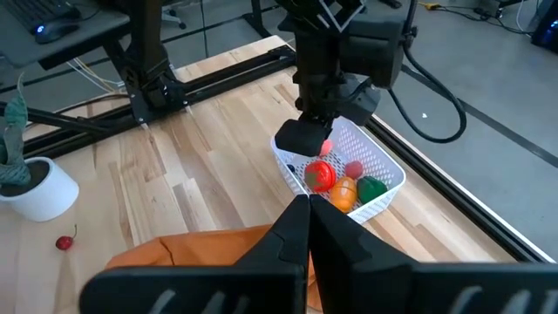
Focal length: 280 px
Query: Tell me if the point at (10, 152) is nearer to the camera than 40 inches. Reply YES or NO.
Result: YES
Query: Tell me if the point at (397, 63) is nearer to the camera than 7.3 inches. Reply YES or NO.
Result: NO
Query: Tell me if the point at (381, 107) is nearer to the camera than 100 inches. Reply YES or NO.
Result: YES
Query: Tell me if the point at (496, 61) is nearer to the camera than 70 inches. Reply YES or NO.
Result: NO
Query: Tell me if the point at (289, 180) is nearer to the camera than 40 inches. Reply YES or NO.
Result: YES
